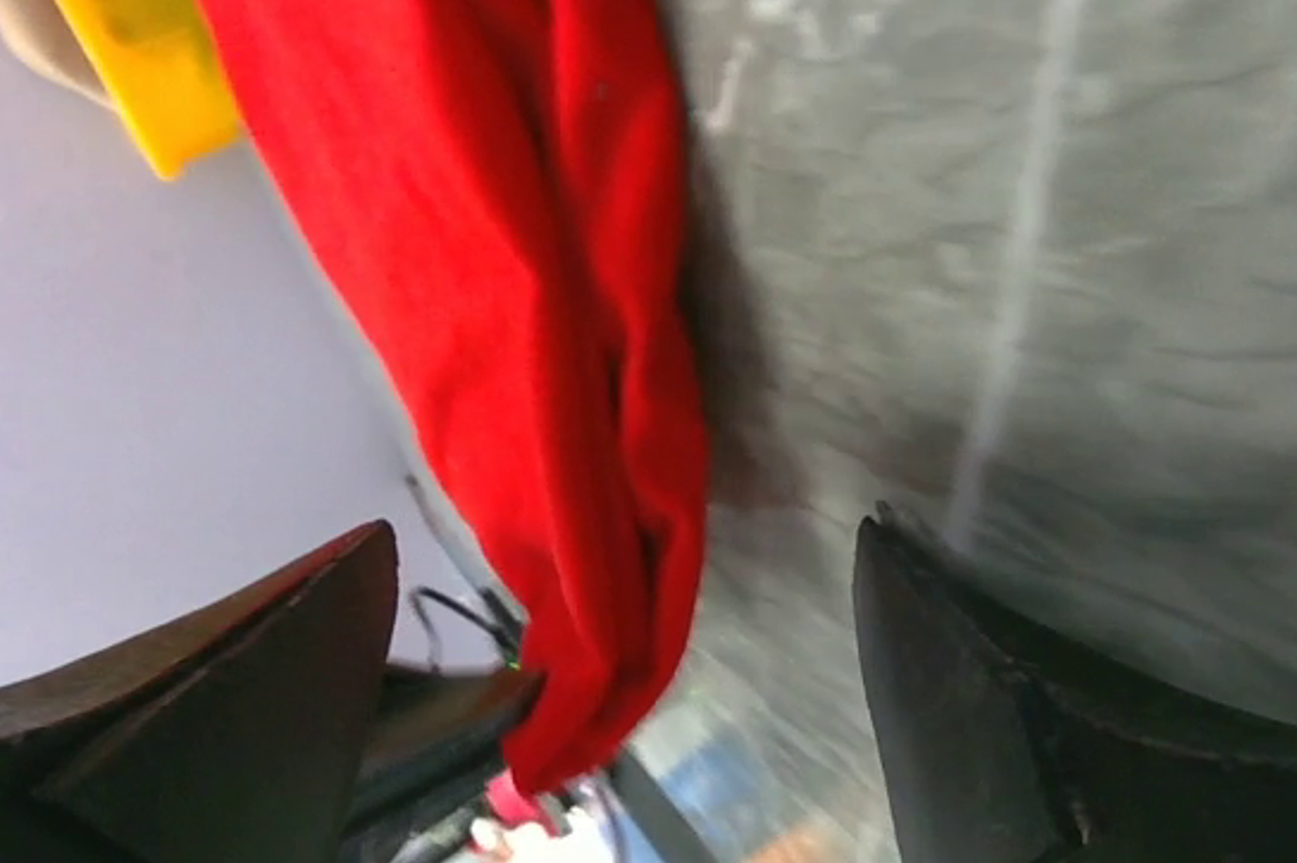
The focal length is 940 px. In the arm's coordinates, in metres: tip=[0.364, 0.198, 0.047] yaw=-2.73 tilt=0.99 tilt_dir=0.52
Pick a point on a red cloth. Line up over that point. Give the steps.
Red cloth: pixel (437, 29)
Where the gripper would land: (790, 447)
Error right in the picture ≈ -0.055 m
Error up in the picture ≈ 0.058 m
Picture right, in the arm's axes = (cos(yaw), sin(yaw)) = (cos(-2.73), sin(-2.73)) = (-0.916, -0.400)
Picture up, in the arm's axes = (-sin(yaw), cos(yaw)) = (0.400, -0.916)
Move = error right × picture right + error up × picture up = -0.055 × (-0.916, -0.400) + 0.058 × (0.400, -0.916) = (0.074, -0.031) m
Target = tip + move = (0.364, 0.198) + (0.074, -0.031) = (0.438, 0.167) m
Length of the move = √(0.074² + (-0.031)²) = 0.080 m
Lined up before the move (within 0.02 m)? 0.080 ≥ 0.02, so no
